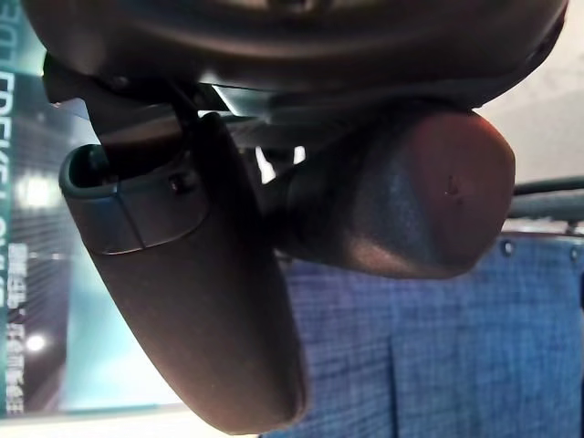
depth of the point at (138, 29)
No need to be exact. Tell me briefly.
The z-distance from the camera to the point at (138, 29) is 2 in.
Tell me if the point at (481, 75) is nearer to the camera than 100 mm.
Yes
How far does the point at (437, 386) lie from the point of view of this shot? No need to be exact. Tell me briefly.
From the lens, the point at (437, 386) is about 9 in away.
